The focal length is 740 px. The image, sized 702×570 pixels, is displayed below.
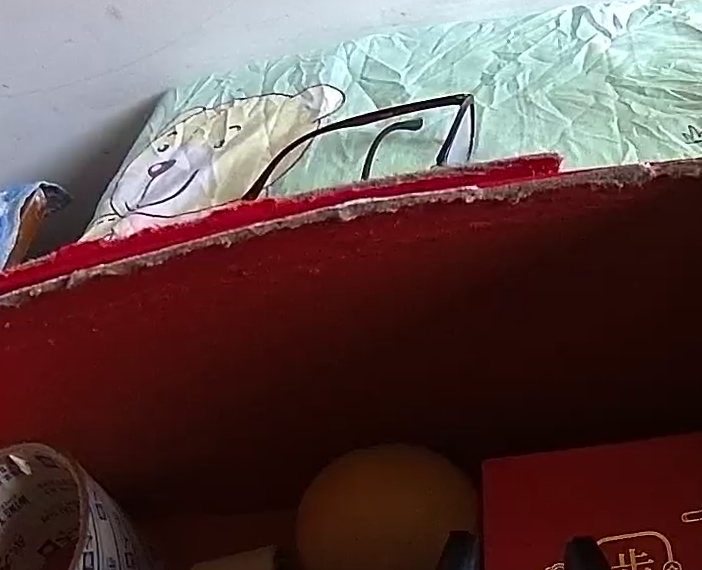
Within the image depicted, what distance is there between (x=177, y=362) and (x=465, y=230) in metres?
0.09

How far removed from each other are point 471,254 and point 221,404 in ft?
0.30

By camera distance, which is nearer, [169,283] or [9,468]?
[169,283]

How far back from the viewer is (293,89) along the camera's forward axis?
496 mm

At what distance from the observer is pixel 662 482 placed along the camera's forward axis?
18.4 cm

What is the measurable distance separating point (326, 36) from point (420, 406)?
39.9cm

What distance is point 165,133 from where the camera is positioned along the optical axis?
50.9 centimetres

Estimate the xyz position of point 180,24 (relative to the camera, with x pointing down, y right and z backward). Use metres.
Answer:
(-0.200, -0.138, -0.544)

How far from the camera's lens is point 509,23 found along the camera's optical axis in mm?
492

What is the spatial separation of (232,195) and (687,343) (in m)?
0.30

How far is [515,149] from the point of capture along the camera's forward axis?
0.38 metres

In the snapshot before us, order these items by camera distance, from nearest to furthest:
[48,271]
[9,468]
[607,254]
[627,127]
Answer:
1. [607,254]
2. [48,271]
3. [9,468]
4. [627,127]

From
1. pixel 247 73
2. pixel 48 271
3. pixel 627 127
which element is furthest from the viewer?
pixel 247 73

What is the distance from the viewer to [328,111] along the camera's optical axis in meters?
0.46

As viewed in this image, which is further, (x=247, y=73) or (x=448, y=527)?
(x=247, y=73)

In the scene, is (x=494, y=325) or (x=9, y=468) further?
(x=9, y=468)

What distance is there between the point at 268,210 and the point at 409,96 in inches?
11.55

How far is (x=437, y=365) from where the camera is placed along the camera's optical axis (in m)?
0.20

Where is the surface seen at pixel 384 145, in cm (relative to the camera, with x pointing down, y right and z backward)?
(-7.8, 1.7, -41.3)

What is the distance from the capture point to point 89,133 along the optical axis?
0.62 meters

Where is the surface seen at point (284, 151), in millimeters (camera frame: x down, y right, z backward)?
(-73, -38, -406)

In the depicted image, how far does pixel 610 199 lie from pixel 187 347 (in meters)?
0.12

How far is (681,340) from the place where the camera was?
184 mm
